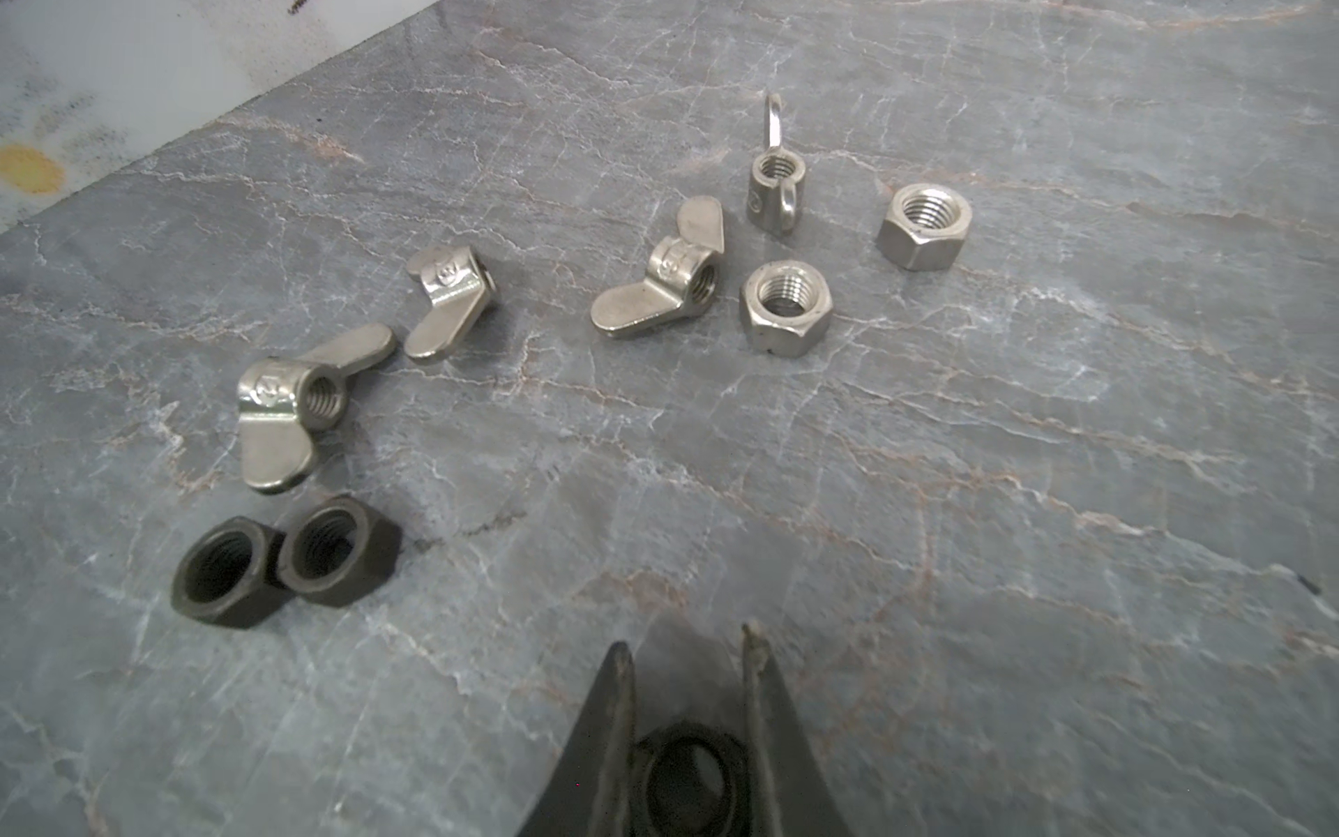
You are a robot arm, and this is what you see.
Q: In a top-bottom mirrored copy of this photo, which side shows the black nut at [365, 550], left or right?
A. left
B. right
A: A
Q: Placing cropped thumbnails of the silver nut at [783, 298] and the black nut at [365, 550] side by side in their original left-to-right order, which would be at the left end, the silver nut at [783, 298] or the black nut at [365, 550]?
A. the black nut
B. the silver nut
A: A
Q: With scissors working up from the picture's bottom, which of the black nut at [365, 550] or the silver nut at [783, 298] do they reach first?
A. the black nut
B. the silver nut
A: A
